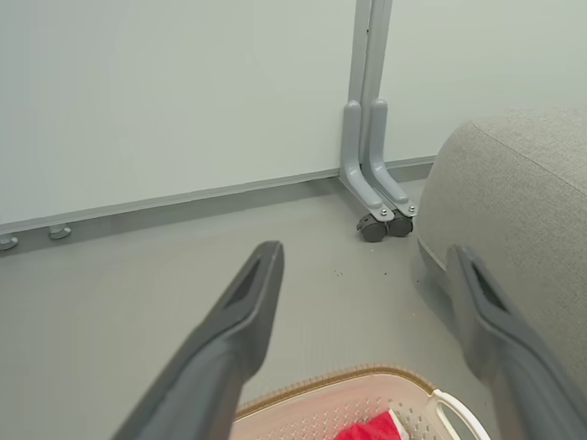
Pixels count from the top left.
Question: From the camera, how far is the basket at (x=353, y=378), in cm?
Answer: 43.4 cm

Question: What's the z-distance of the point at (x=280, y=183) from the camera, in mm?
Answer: 913 mm

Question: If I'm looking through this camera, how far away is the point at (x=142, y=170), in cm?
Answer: 79.2 cm

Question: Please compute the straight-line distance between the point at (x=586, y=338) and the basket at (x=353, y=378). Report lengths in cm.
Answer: 25.2 cm

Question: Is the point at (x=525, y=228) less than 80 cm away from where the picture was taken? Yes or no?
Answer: yes

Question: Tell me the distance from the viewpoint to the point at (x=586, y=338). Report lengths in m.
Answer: 0.386 m

